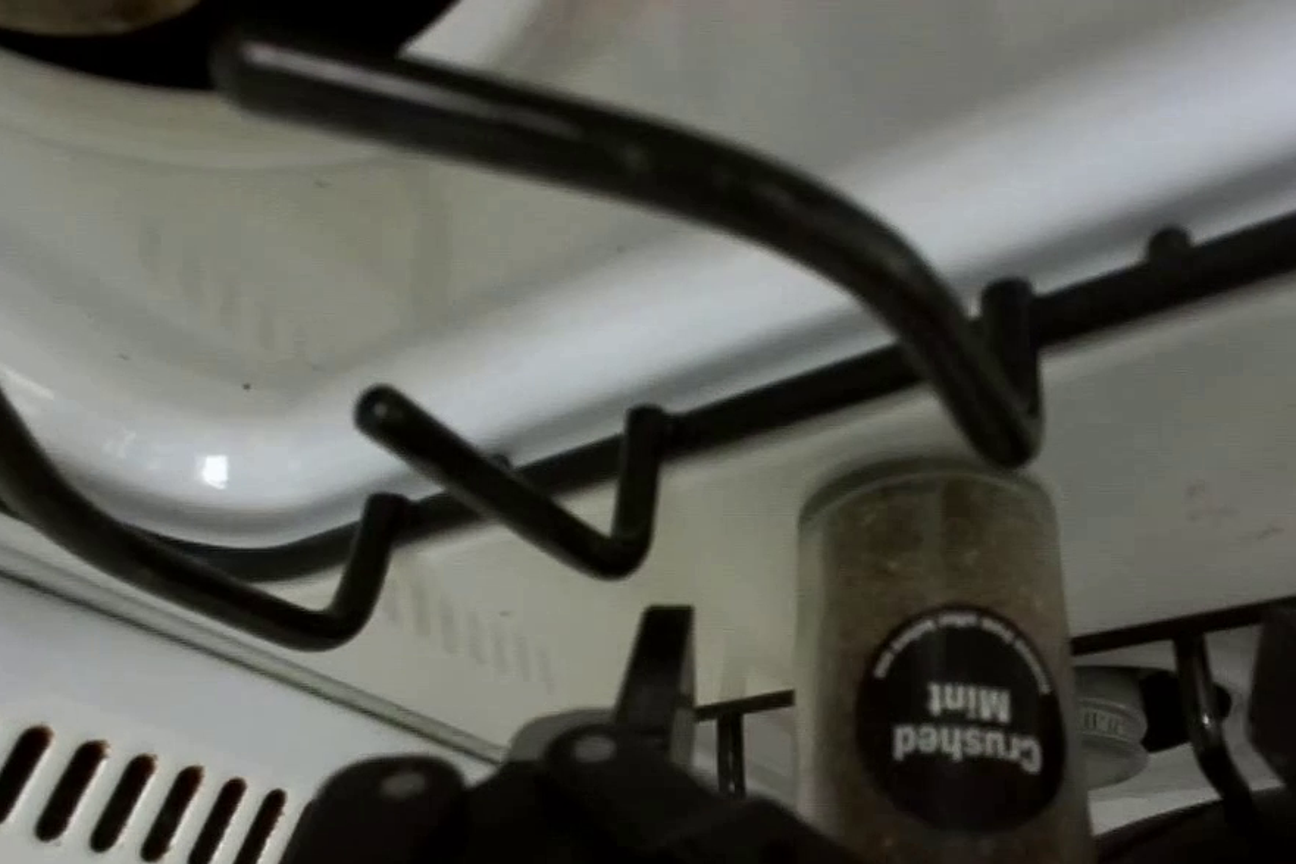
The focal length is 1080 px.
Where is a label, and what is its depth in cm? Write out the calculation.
Pixel: (957, 695)
Edge pixels: (960, 606), (960, 829)
Apparent span = 829 − 606 = 223 px
Actual span ≈ 3.0 cm
Distance from the camera = focal length × actual span ÷ apparent span = 1080 × 3.0 ÷ 223 = 14.5 cm
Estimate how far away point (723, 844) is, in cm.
9.3
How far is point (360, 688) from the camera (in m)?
0.268
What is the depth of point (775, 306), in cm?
16.2
